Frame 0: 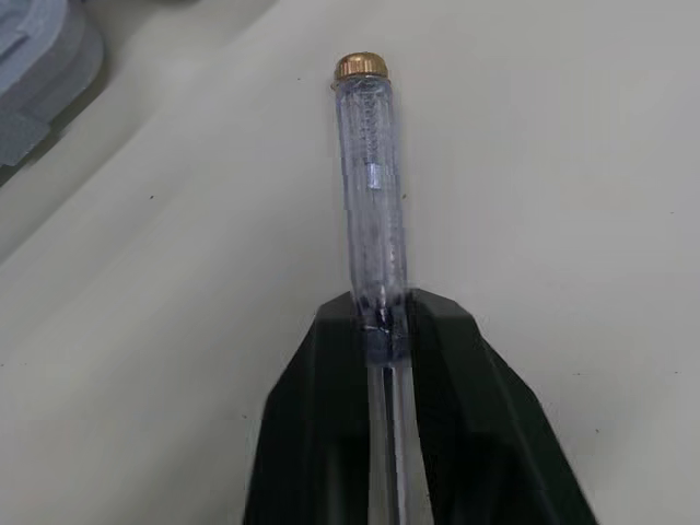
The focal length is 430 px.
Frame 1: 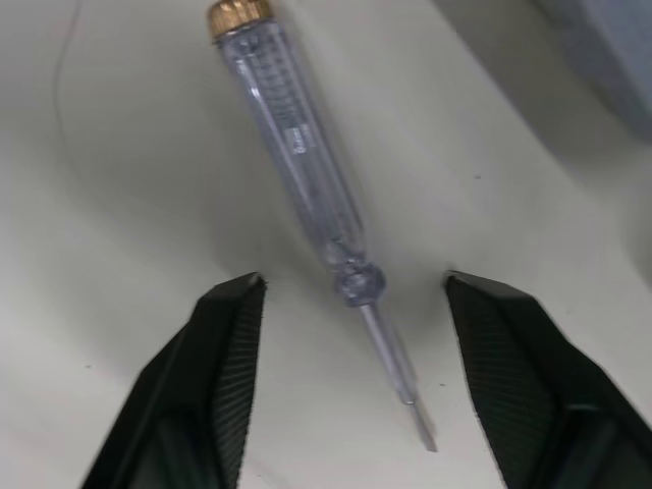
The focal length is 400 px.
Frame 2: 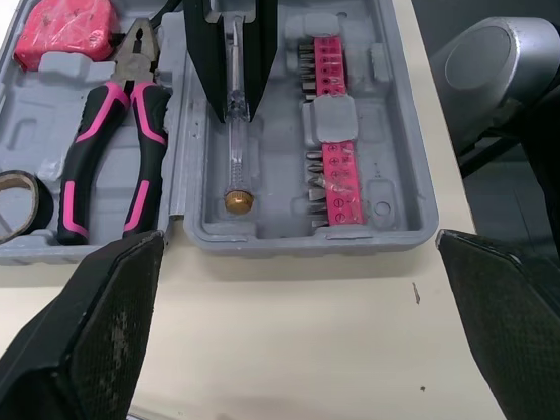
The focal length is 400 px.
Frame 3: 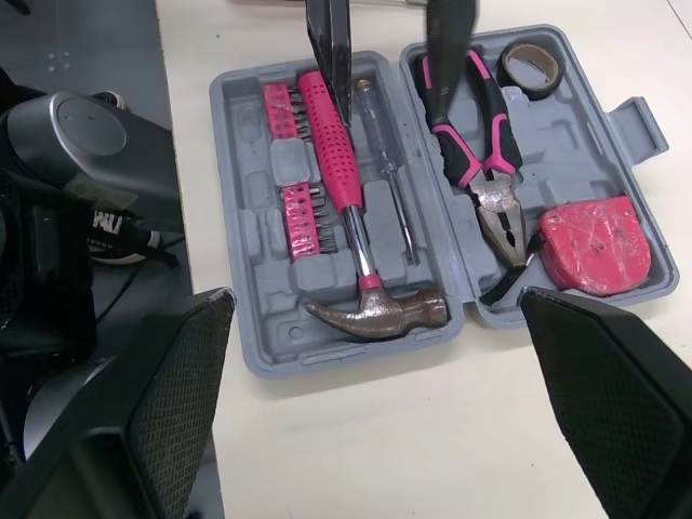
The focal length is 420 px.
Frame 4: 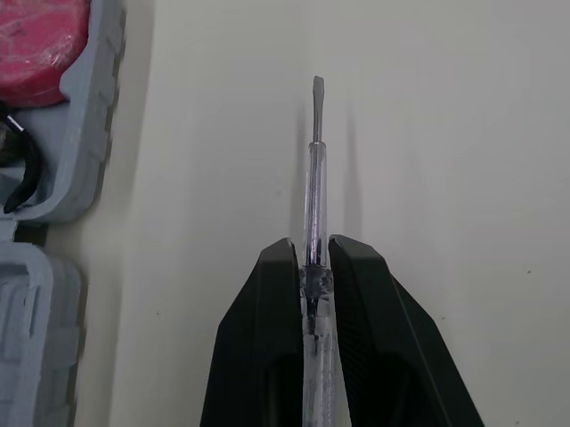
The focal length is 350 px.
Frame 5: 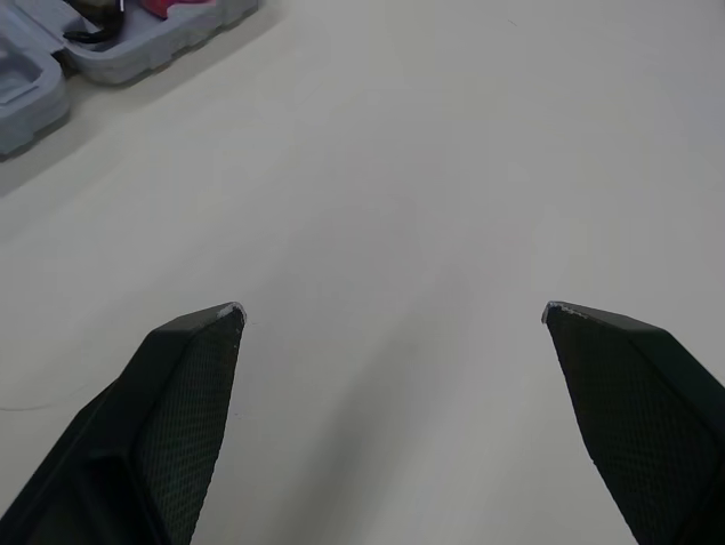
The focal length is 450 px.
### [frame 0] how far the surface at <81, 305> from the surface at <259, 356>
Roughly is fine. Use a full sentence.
As the crow flies, the surface at <81, 305> to the surface at <259, 356> is 5 centimetres.

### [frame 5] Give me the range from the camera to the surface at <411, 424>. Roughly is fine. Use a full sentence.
The surface at <411, 424> appears at a camera distance of 17 centimetres.

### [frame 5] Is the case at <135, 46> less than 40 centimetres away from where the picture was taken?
Yes

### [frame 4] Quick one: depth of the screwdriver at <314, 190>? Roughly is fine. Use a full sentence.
The camera sees the screwdriver at <314, 190> at a depth of 12 centimetres.

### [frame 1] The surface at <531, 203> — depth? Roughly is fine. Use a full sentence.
The camera sees the surface at <531, 203> at a depth of 9 centimetres.

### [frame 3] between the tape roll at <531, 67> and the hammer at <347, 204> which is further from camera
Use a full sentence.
Of the tape roll at <531, 67> and the hammer at <347, 204>, the camera is farther from the tape roll.

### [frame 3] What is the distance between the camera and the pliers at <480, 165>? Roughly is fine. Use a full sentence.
The pliers at <480, 165> has a depth from the camera of 25 centimetres.

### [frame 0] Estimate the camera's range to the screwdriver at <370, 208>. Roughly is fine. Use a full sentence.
The distance from the camera to the screwdriver at <370, 208> is 10 centimetres.

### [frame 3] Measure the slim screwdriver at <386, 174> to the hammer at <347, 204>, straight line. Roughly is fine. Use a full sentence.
The distance of the slim screwdriver at <386, 174> from the hammer at <347, 204> is about 3 centimetres.

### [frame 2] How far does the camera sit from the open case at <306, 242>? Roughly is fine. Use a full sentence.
In camera coordinates, the open case at <306, 242> has a depth of 18 centimetres.

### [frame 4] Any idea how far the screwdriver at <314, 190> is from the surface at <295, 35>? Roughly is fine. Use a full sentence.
The real-world distance between the screwdriver at <314, 190> and the surface at <295, 35> is approximately 7 centimetres.

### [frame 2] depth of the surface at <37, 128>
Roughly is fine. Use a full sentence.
The range from the camera to the surface at <37, 128> is 23 centimetres.

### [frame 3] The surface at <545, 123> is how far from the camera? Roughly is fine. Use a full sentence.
From where the picture was taken, the surface at <545, 123> is about 28 centimetres away.

